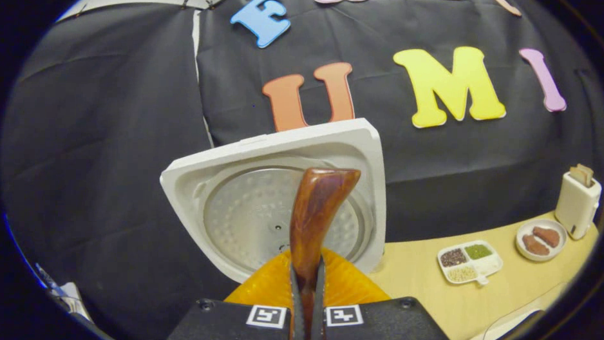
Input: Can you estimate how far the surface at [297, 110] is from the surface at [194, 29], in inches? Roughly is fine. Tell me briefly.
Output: Estimated: 31 inches.
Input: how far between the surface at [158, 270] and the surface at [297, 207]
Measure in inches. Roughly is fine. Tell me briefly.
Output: 37 inches
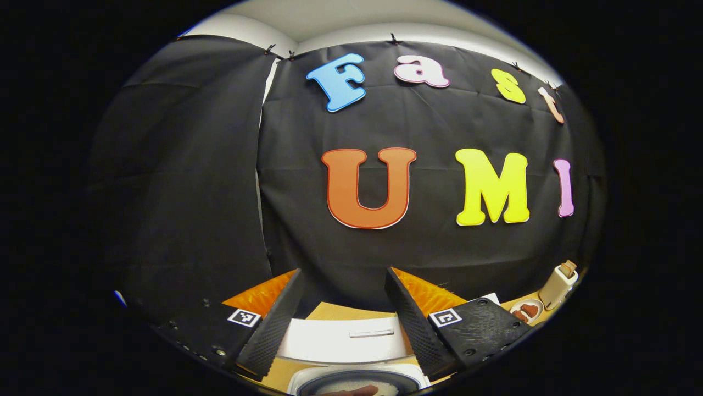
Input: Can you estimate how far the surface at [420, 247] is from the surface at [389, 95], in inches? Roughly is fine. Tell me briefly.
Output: Estimated: 24 inches.
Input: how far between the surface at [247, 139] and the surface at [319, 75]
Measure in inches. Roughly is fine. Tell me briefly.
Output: 17 inches
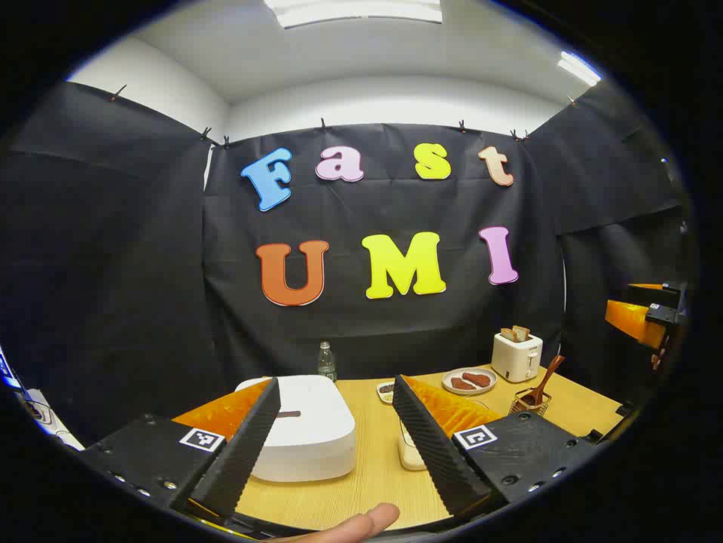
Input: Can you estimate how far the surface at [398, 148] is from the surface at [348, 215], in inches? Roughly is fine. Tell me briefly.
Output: Estimated: 19 inches.
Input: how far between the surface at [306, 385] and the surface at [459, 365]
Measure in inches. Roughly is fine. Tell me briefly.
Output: 30 inches
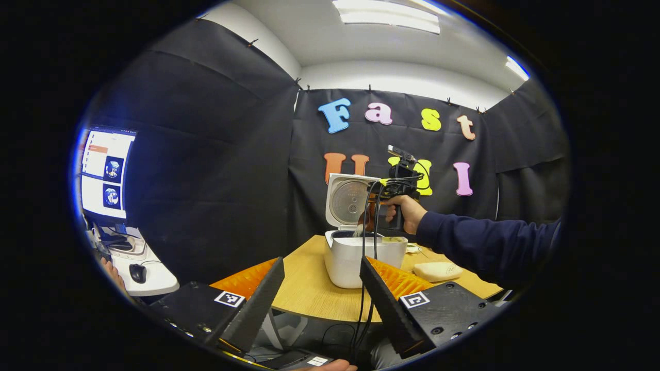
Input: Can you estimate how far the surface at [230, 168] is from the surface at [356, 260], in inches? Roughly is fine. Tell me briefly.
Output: Estimated: 30 inches.
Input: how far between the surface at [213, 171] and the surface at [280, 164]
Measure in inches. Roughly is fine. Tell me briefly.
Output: 20 inches
